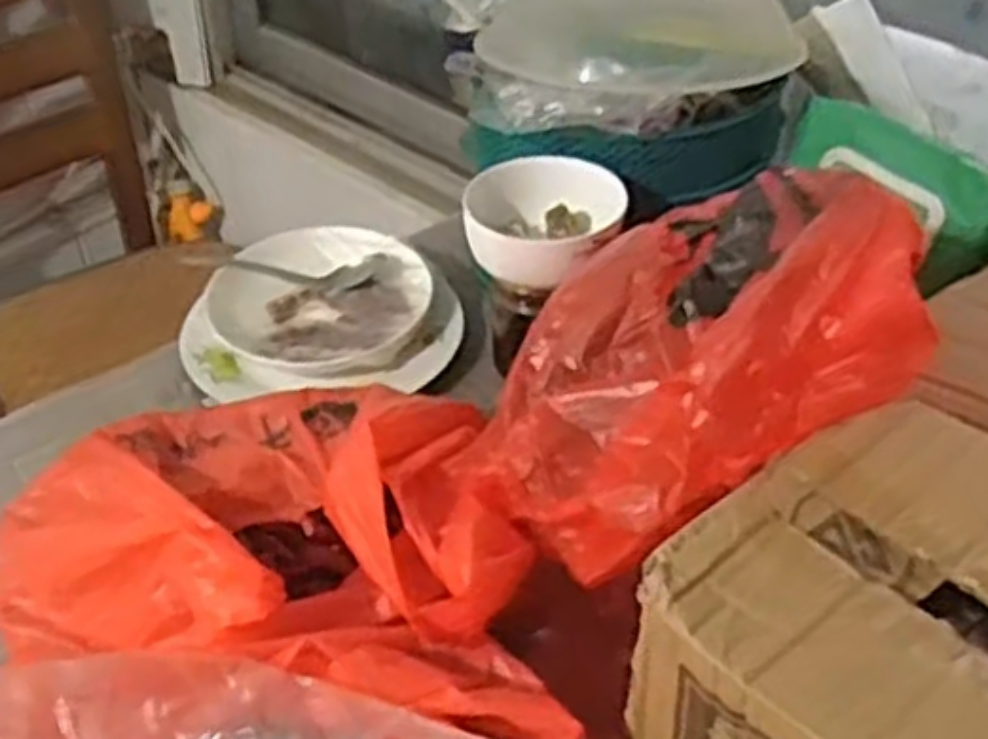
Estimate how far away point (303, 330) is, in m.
0.942
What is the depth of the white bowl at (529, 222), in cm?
83.7
